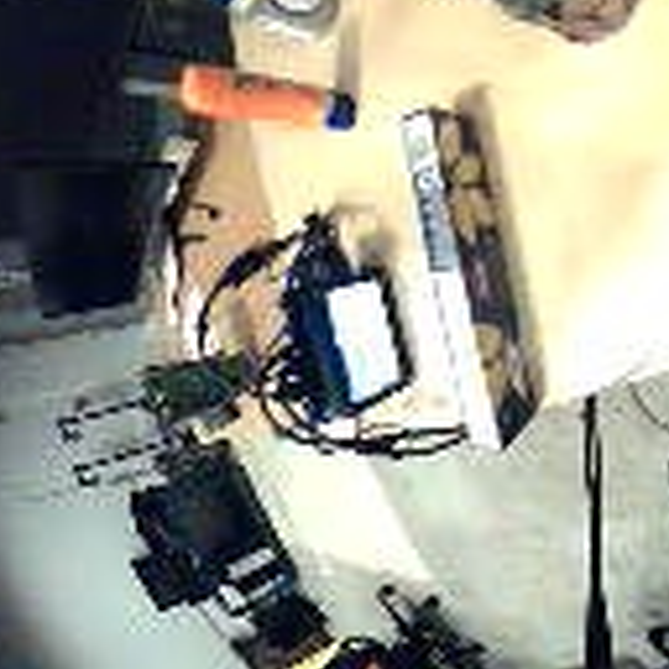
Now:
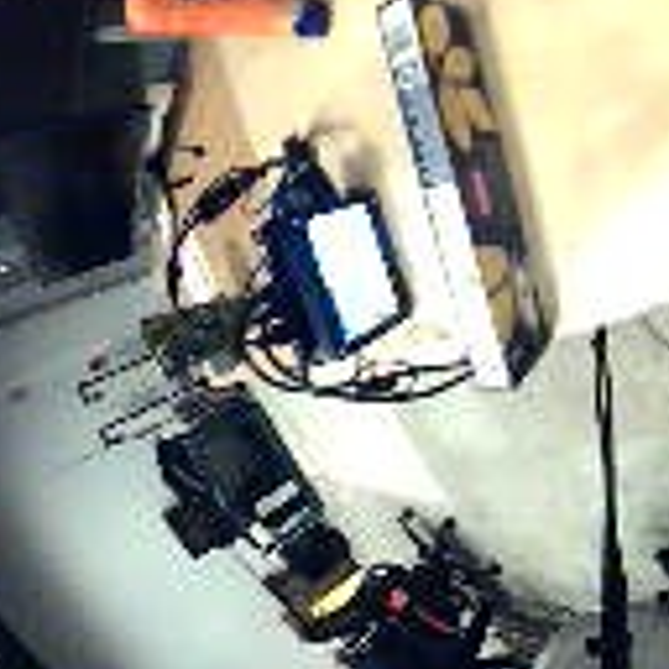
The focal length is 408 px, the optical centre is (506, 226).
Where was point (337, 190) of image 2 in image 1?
[351, 265]
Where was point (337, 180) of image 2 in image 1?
[352, 256]
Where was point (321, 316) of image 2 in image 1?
[332, 377]
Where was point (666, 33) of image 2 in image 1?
[640, 149]
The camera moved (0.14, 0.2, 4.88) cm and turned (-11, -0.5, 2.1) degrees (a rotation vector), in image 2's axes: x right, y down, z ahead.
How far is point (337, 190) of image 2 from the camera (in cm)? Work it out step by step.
Match in image 1: (351, 265)
Lens distortion: too large to triangulate
Depth: about 38.7 cm
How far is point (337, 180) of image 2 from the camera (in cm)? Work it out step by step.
Match in image 1: (352, 256)
Lens distortion: too large to triangulate
Depth: about 38.4 cm
